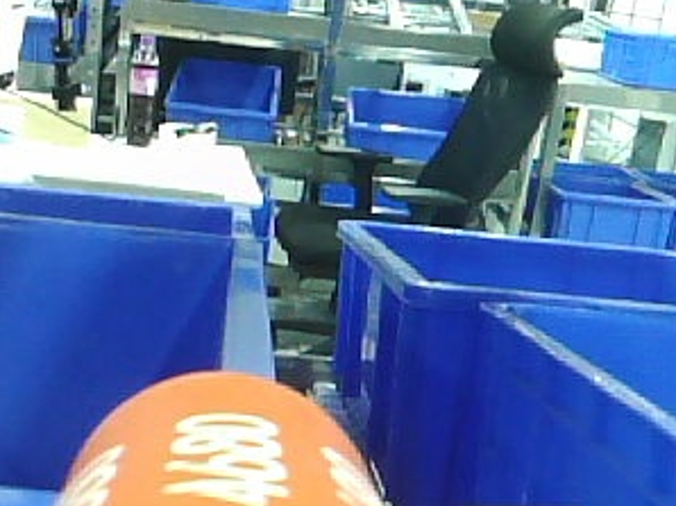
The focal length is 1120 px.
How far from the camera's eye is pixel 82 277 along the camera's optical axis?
0.65 meters

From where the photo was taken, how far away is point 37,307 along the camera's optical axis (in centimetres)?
65.1

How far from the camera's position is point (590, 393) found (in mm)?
487

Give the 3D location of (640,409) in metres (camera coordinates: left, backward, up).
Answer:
(-0.110, -0.430, -0.058)

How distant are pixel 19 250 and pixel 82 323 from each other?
2.26 inches

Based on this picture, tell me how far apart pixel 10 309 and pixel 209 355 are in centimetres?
12.3

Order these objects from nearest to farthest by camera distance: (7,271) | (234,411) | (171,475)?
(171,475)
(234,411)
(7,271)

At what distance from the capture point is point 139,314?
2.166ft

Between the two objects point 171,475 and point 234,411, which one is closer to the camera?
point 171,475

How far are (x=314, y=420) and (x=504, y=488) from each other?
0.50m

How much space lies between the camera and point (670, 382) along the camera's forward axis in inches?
27.62

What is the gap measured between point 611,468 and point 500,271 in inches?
28.50

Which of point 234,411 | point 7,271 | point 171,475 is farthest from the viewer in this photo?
point 7,271

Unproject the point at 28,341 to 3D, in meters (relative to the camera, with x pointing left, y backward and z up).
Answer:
(0.183, -0.653, -0.053)

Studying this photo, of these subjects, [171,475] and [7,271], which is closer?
[171,475]

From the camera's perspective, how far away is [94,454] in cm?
14.5

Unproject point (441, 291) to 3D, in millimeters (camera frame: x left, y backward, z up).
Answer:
(-64, -708, -24)

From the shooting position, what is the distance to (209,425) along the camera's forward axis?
138 mm

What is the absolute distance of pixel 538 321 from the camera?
27.20 inches

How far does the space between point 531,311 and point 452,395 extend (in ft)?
0.25

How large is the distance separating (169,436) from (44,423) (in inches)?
21.91

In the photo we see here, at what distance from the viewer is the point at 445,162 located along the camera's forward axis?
2.98 m
